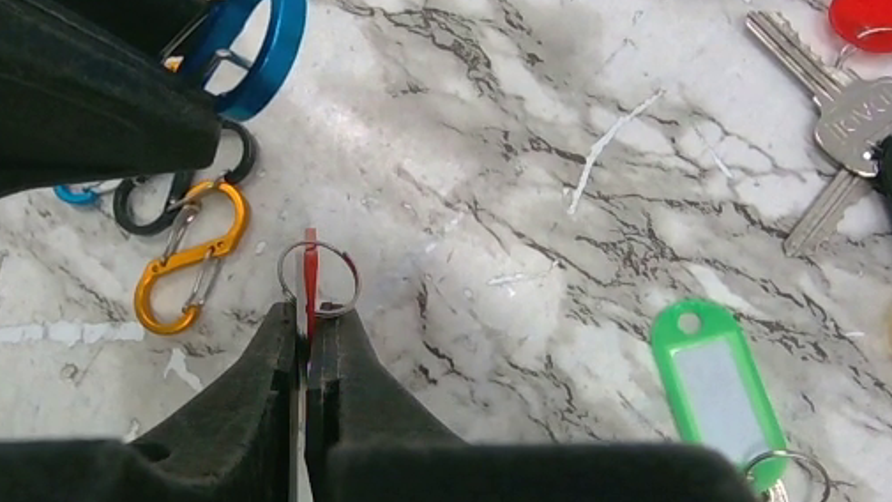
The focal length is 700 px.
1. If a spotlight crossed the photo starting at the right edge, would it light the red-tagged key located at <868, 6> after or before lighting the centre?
before
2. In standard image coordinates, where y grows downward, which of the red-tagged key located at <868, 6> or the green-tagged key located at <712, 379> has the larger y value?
the green-tagged key
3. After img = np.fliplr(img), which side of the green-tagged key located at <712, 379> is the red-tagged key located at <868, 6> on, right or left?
left
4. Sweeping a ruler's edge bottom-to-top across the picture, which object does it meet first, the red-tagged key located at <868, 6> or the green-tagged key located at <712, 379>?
the green-tagged key
